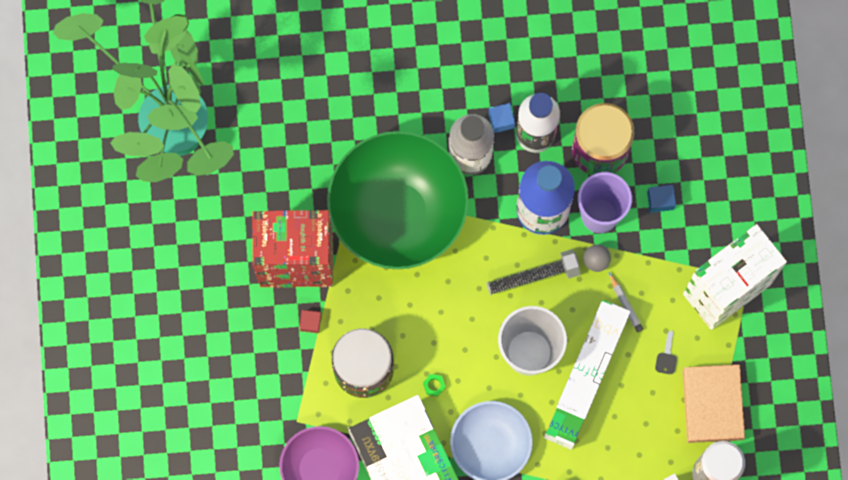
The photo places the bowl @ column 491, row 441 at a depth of 352 cm.
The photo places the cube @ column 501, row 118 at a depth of 358 cm.
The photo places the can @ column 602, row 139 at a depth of 349 cm.
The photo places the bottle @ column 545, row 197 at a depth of 342 cm.
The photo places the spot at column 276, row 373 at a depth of 354 cm.
